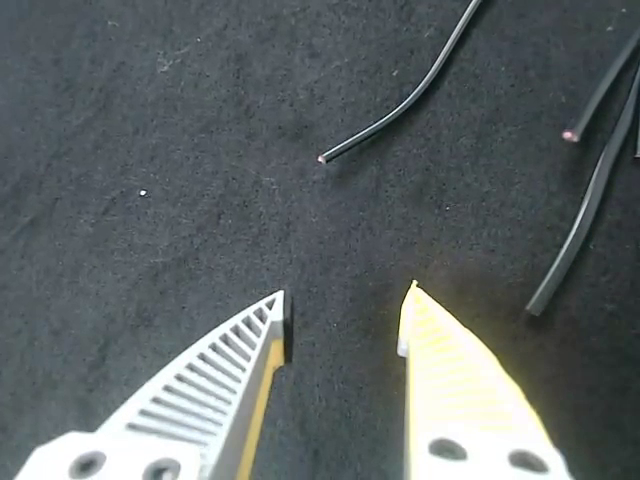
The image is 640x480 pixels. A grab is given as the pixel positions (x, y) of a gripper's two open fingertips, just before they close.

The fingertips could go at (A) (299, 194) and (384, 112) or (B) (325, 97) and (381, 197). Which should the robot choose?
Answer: B

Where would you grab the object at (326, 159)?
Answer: [[325, 109], [382, 183]]

